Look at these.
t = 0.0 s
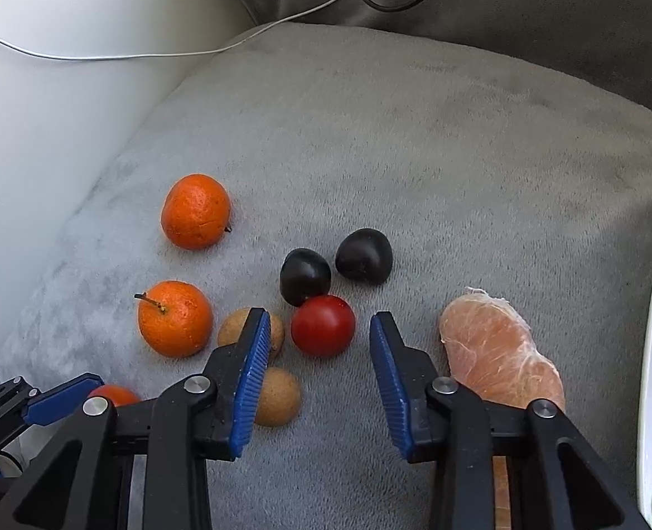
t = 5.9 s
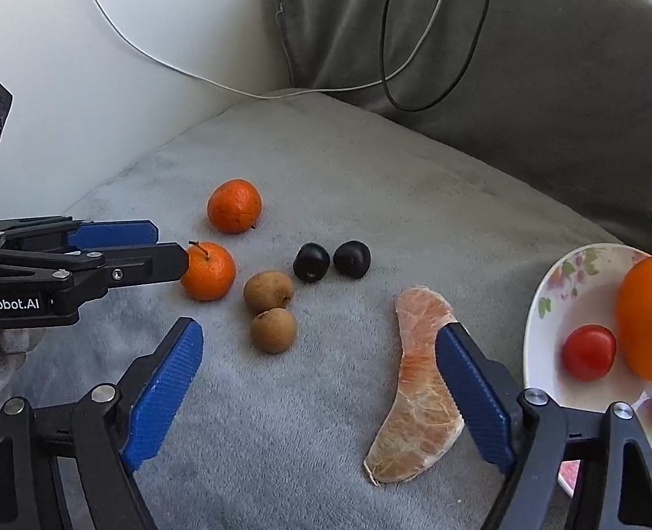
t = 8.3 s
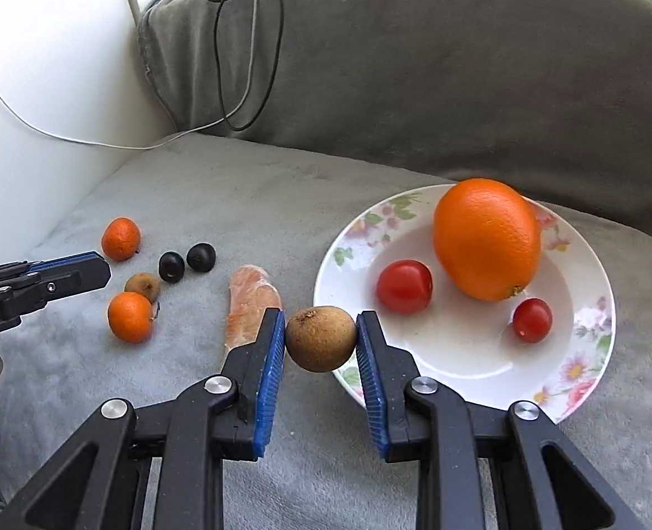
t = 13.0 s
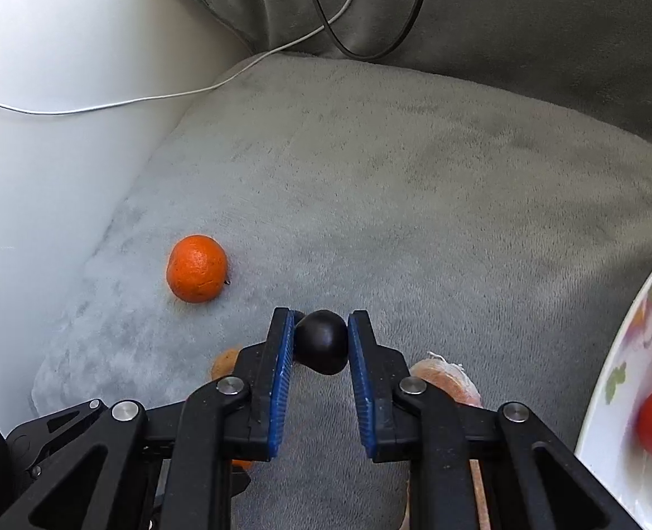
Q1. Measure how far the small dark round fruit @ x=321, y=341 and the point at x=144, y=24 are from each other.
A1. 0.326 metres.

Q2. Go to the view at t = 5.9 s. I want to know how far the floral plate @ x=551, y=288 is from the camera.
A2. 0.164 metres.

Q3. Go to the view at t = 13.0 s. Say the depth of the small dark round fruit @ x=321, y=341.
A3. 0.121 metres.

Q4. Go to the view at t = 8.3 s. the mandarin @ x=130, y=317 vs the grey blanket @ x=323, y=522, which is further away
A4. The mandarin.

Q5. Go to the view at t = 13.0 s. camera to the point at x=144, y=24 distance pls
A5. 0.234 metres.

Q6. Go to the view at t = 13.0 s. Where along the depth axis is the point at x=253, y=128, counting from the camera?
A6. 0.249 metres.

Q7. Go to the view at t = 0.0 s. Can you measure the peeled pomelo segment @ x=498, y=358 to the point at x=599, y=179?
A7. 0.102 metres.

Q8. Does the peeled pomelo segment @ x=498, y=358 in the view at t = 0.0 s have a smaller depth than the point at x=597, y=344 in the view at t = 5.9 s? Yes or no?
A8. Yes.

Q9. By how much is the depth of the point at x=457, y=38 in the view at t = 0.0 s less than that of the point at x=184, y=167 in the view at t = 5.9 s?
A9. 0.108 metres.

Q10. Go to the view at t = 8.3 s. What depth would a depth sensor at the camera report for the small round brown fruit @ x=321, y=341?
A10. 0.111 metres.

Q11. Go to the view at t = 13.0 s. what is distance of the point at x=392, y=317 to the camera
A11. 0.154 metres.

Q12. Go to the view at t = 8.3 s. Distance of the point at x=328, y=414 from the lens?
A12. 0.174 metres.

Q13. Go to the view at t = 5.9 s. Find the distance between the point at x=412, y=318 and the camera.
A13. 0.181 metres.

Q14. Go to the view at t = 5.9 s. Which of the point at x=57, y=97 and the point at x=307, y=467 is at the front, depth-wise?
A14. The point at x=307, y=467.

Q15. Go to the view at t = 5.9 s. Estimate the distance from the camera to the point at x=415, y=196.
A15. 0.257 metres.

